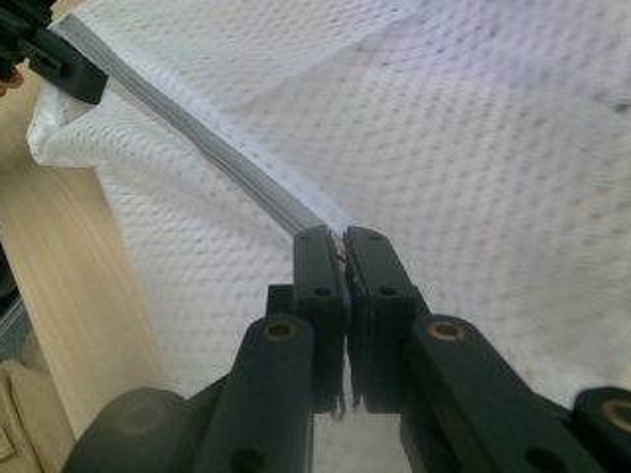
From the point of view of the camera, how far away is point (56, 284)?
23.3cm

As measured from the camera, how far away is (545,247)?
14.6cm

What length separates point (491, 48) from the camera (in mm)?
176

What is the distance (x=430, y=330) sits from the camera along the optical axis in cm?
7.1

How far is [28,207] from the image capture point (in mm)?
277

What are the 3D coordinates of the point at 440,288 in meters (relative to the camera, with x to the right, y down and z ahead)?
(0.040, 0.017, 0.140)

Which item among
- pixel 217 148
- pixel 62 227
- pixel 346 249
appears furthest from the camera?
pixel 62 227

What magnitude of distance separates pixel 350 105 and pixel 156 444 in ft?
0.538

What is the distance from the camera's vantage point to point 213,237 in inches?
6.98

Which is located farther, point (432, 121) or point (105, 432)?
point (432, 121)

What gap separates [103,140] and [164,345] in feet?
0.318

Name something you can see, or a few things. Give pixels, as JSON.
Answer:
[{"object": "zipper band", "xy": [208, 148]}, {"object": "mesh", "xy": [491, 148]}]

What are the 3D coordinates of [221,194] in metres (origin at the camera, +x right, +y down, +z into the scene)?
(-0.039, -0.018, 0.176)

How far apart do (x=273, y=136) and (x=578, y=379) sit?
5.40 inches

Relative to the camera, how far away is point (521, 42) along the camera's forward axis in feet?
0.554

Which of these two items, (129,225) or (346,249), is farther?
(129,225)

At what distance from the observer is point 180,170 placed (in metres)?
0.179
